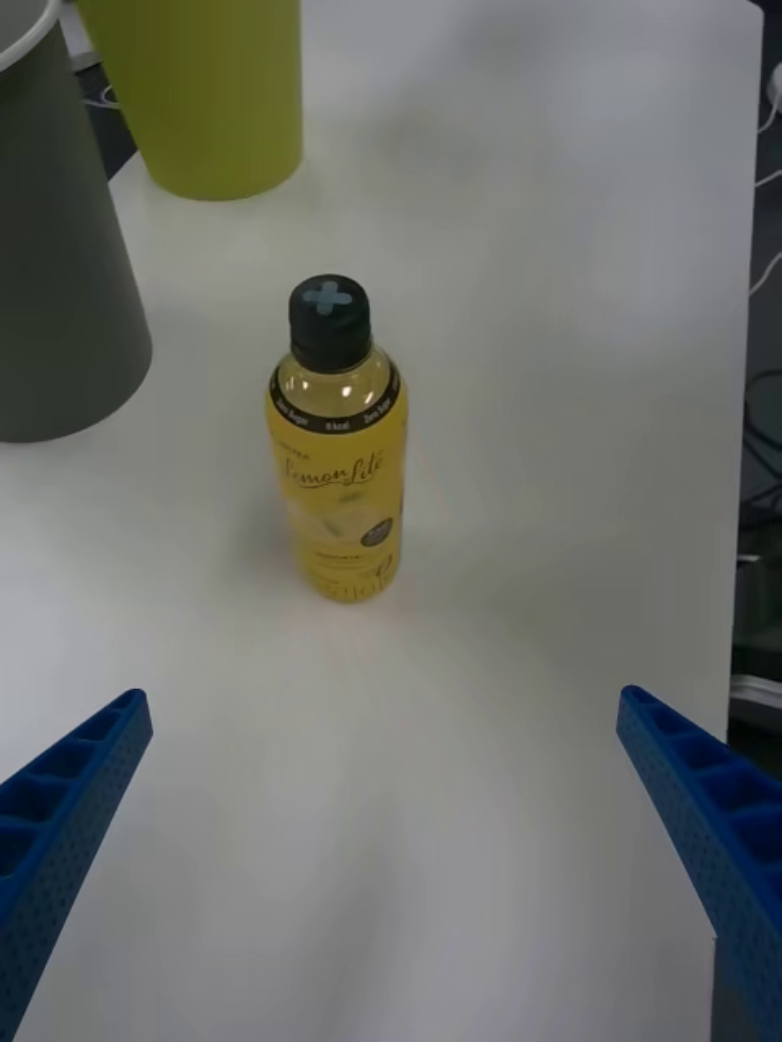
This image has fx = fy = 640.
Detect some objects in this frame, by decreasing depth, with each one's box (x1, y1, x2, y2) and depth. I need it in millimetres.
olive green bucket: [78, 0, 303, 200]; 519 mm
dark gray bucket: [0, 0, 152, 441]; 415 mm
yellow lemon drink bottle: [266, 275, 407, 602]; 255 mm

